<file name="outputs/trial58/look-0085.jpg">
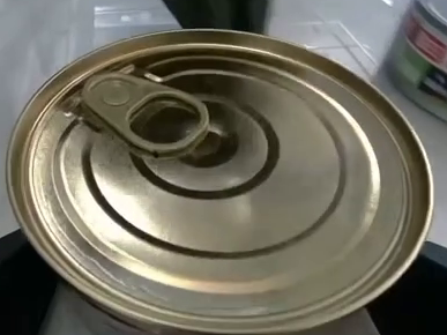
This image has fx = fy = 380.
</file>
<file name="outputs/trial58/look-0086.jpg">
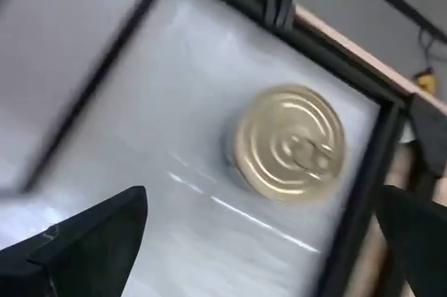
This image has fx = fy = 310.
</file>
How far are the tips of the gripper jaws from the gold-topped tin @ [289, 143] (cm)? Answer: ~11.3 centimeters.
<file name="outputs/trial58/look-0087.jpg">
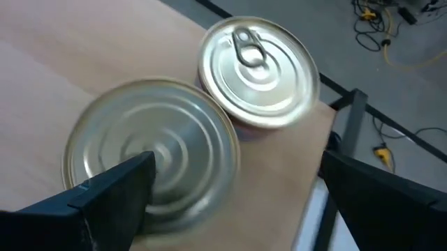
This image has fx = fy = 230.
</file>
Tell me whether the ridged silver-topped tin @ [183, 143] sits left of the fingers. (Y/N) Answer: Y.
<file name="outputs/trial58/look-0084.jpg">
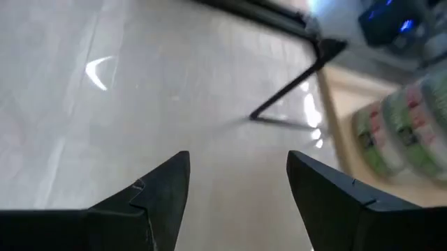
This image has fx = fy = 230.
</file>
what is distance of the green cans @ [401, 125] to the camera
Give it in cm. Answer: ~17.6 centimeters.
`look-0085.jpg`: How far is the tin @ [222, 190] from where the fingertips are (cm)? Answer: ~3.4 centimeters.
